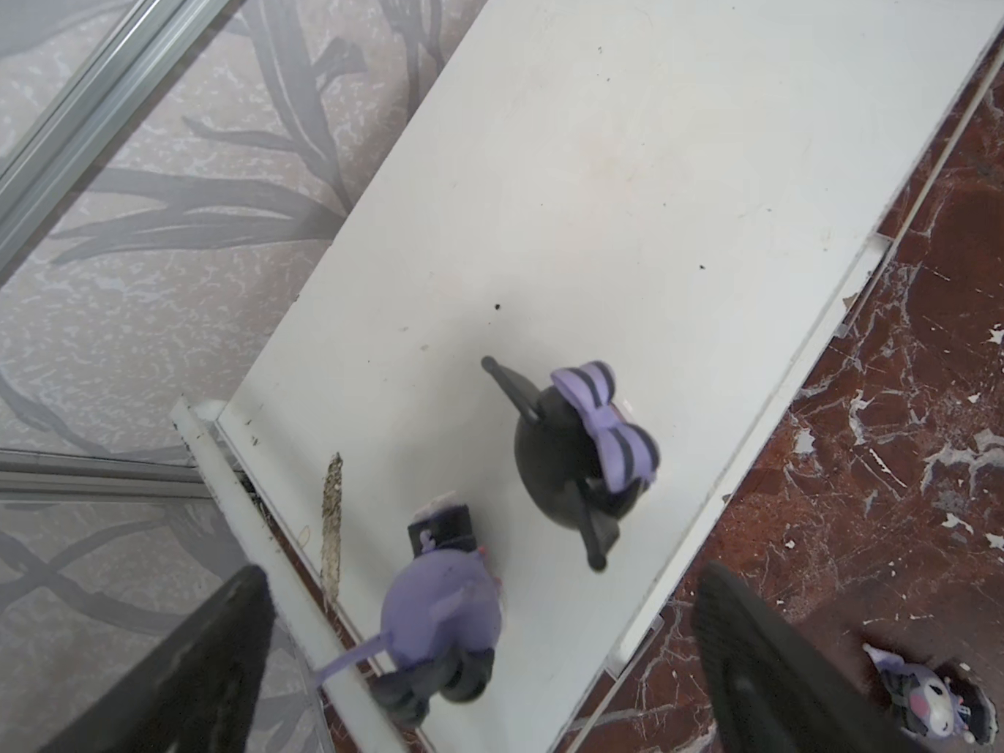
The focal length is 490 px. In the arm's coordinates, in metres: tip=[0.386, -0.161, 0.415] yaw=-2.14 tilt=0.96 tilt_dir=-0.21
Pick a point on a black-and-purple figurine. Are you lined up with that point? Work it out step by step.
Black-and-purple figurine: pixel (438, 632)
Going straight down, the gripper lands at: (582, 575)
Gap right in the picture ≈ -0.029 m
Gap up in the picture ≈ -0.011 m
Picture right, in the arm's axes = (cos(yaw), sin(yaw)) = (cos(-2.14), sin(-2.14)) = (-0.539, -0.842)
Picture up, in the arm's axes = (-sin(yaw), cos(yaw)) = (0.842, -0.539)
Move = gap right × picture right + gap up × picture up = -0.029 × (-0.539, -0.842) + (-0.011) × (0.842, -0.539) = (0.006, 0.030) m
Target = tip + move = (0.386, -0.161) + (0.006, 0.030) = (0.392, -0.131) m
Length of the move = √(0.006² + 0.030²) = 0.031 m
Lined up (within 0.02 m)? 0.031 ≥ 0.02, so no
